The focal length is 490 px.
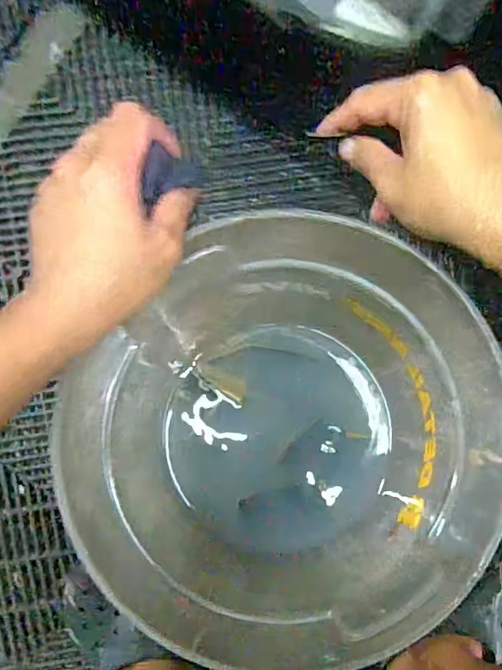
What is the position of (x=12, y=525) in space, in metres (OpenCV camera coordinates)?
(-0.297, 0.243, 0.593)

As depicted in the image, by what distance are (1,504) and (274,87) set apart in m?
0.592

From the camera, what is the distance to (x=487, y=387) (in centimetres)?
34.2

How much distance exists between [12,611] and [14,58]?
659 millimetres

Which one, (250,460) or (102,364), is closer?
(102,364)

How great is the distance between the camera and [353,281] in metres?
0.415

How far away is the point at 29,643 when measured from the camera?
0.562 m

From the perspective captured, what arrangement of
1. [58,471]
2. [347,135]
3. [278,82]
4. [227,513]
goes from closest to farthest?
[58,471] → [347,135] → [227,513] → [278,82]

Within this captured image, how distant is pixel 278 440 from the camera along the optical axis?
1.846 ft

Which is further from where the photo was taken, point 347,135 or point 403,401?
point 403,401

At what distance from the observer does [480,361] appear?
344mm

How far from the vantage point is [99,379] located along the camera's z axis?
0.368 m

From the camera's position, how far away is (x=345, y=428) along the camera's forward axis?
0.551m

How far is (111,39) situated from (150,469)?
1.658 ft

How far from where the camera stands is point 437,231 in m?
0.283

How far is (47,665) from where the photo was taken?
0.555m

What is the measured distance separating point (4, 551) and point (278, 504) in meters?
0.351

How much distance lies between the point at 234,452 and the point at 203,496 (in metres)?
0.062

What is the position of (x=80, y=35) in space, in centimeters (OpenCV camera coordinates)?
(-19.2, -32.6, 67.3)

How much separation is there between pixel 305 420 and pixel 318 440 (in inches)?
1.14

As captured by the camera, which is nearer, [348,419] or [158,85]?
[348,419]

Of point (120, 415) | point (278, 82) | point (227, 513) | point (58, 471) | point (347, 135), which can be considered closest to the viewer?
point (58, 471)

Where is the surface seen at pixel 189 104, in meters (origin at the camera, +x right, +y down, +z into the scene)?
(-0.069, -0.260, 0.670)
